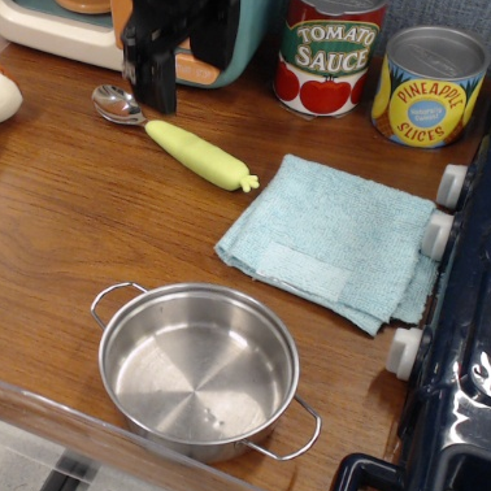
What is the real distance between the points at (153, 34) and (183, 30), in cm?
3.5
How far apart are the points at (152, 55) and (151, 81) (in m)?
0.018
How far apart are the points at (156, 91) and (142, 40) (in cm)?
3.8
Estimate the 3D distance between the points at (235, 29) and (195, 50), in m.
0.035
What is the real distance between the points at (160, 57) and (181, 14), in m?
0.027
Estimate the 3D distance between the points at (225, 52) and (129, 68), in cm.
8.3
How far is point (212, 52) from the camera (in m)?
0.510
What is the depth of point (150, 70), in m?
0.454
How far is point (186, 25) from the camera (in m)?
0.468
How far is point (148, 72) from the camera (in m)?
0.455
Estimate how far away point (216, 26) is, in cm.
49.3
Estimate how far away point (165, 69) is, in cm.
45.1
